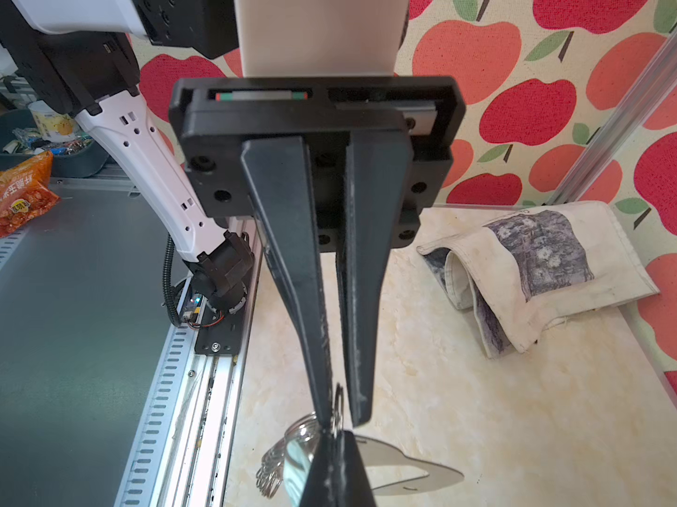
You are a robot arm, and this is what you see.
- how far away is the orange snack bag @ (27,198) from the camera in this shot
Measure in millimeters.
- roughly 616 millimeters
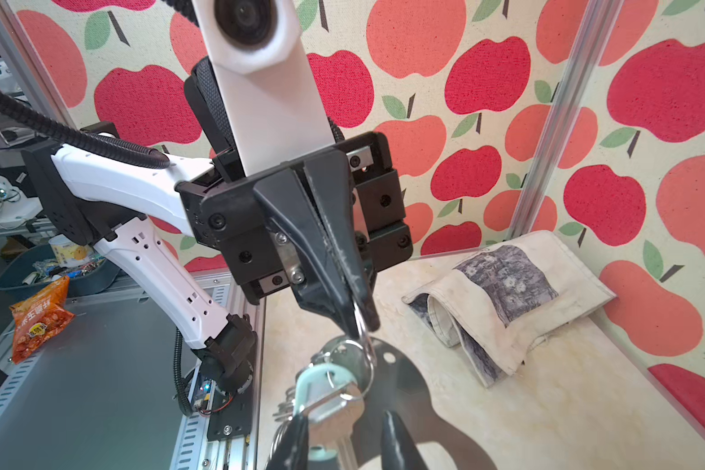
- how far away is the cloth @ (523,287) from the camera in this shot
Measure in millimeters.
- roughly 628 millimeters
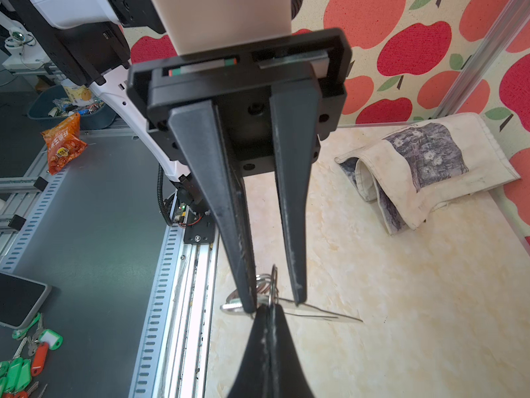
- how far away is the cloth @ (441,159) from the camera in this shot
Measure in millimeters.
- roughly 550 millimeters
